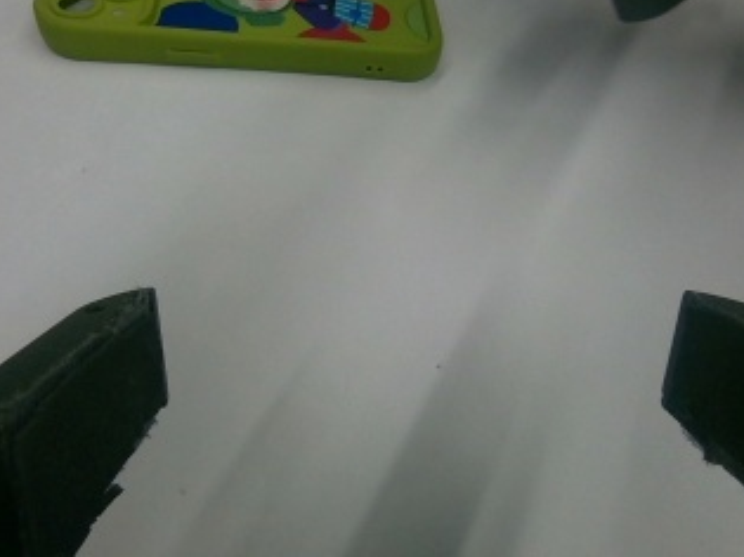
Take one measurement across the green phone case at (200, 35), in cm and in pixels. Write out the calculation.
Real size ≈ 14.3 cm
Opposite edges: (43, 35), (440, 35)
Size in the image = 440 − 43 = 397 px
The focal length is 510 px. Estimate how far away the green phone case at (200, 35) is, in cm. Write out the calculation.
Depth = focal length × real size / size in the image = 510 × 14.3 / 397 = 18.4 cm
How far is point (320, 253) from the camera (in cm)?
15.4
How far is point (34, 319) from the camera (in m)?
0.130
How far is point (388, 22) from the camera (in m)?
0.203
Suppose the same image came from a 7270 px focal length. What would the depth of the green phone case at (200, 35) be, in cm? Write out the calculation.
Depth = focal length × real size / size in the image = 7270 × 14.3 / 397 = 261.9 cm
